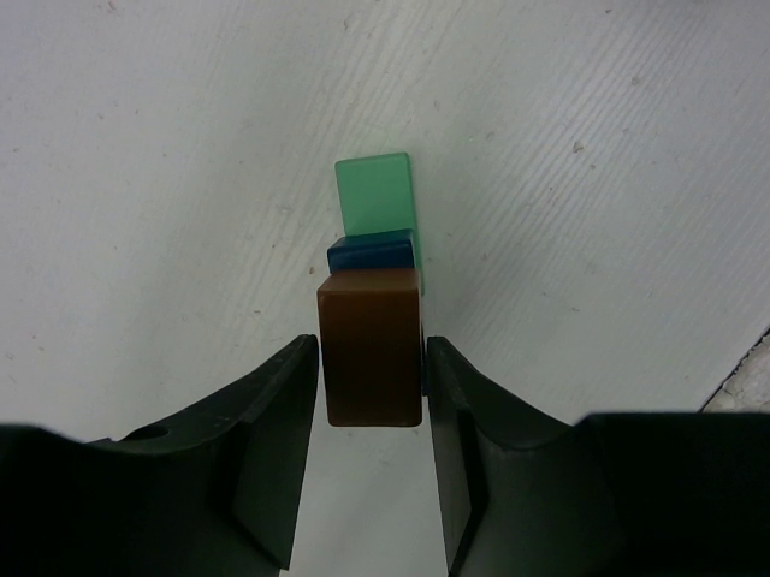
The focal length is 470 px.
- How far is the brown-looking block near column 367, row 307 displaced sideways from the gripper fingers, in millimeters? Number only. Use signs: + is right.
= 1
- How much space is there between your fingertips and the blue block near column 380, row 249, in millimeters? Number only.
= 43
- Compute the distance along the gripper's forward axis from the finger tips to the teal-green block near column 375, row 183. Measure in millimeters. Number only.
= 78
